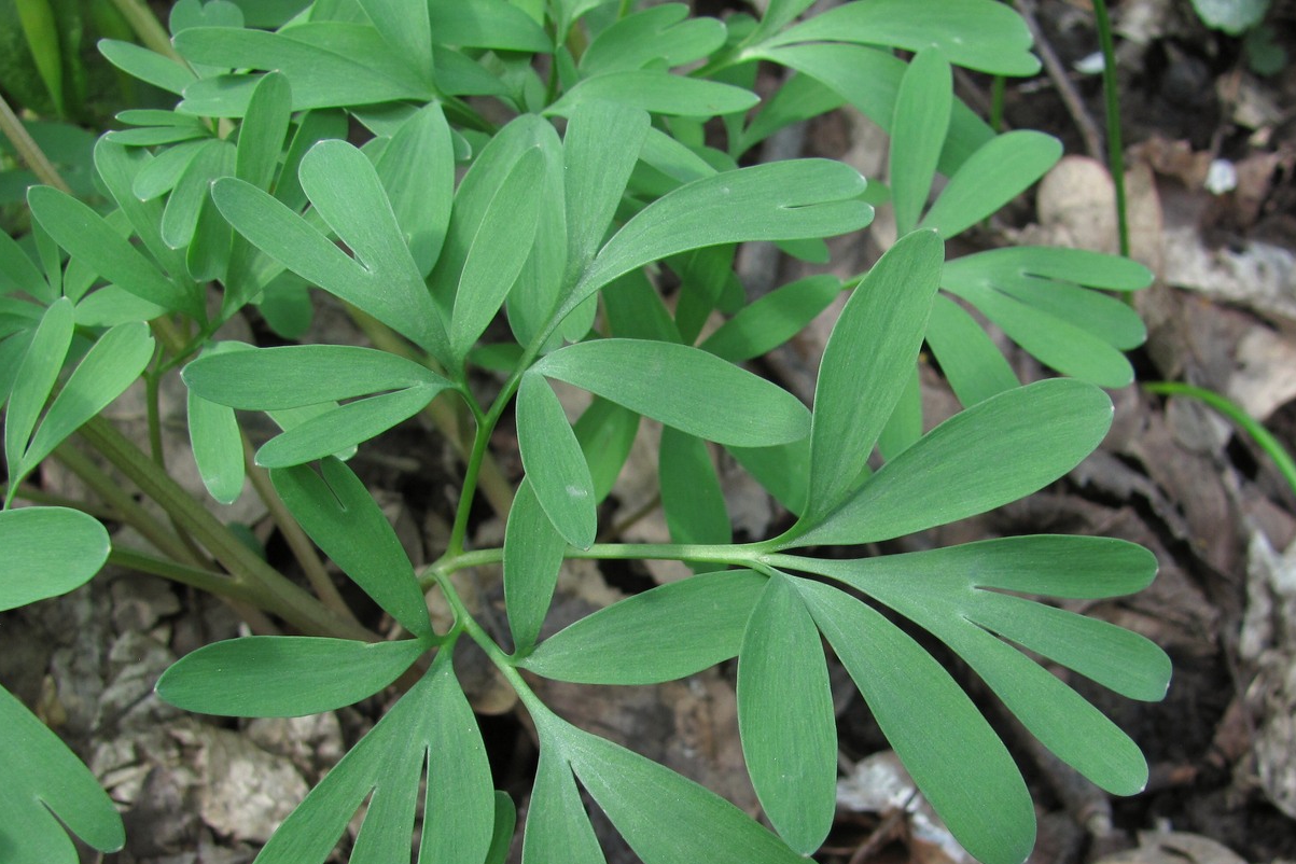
Using depth, how far is the green leaflet at (x=1031, y=629) from the plant stalk at (x=219, y=539)?
a. 1.1 inches
b. 3.9 inches
c. 2.1 inches
d. 7.4 inches
b
How far is the spot at (x=124, y=669) located from the spot at (x=1097, y=750)?
a. 5.6 inches
b. 9.4 inches
a
Of the green leaflet at (x=1031, y=629) and the spot at (x=676, y=457), which sits deeper in the scene?
a. the spot at (x=676, y=457)
b. the green leaflet at (x=1031, y=629)
a
